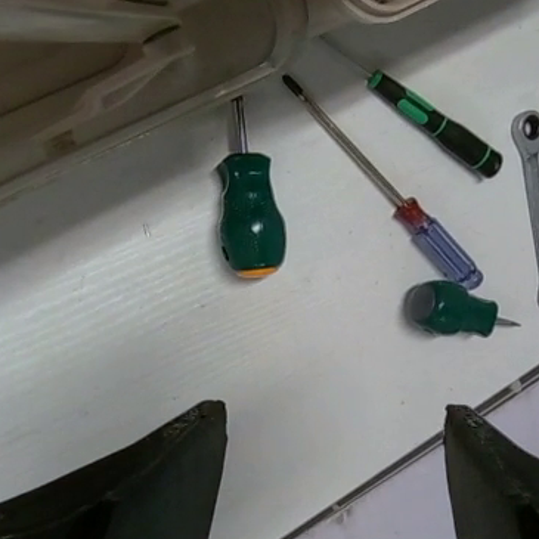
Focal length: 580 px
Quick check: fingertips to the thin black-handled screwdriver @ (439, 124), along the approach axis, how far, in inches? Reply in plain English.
Looking down the gripper's axis, the fingertips are behind the thin black-handled screwdriver @ (439, 124) by 9.5 in.

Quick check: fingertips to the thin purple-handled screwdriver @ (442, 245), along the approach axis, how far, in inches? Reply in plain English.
Looking down the gripper's axis, the fingertips are behind the thin purple-handled screwdriver @ (442, 245) by 7.9 in.

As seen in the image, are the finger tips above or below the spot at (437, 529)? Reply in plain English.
In the image, the finger tips are above the spot at (437, 529).

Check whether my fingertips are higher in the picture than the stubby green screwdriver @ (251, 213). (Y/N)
N.

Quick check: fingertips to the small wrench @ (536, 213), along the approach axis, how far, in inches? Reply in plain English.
Looking down the gripper's axis, the fingertips are behind the small wrench @ (536, 213) by 9.9 in.

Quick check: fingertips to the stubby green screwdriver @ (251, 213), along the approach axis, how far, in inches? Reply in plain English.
Looking down the gripper's axis, the fingertips are behind the stubby green screwdriver @ (251, 213) by 6.0 in.

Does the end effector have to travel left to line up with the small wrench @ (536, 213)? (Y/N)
N.

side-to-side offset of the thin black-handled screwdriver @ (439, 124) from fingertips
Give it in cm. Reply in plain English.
Lining my fingers up with the thin black-handled screwdriver @ (439, 124) takes a sideways move of 5.5 cm right.

